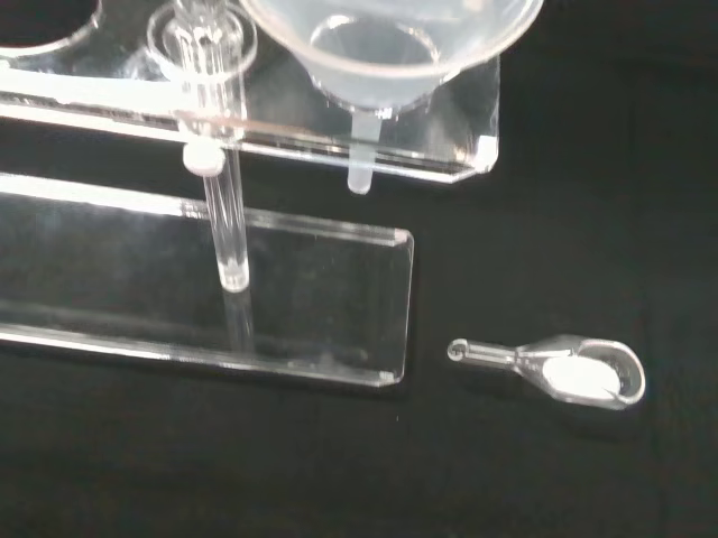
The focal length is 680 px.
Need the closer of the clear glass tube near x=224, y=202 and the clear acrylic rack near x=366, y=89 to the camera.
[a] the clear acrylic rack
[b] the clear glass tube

[a]

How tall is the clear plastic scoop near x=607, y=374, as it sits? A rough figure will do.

16 millimetres

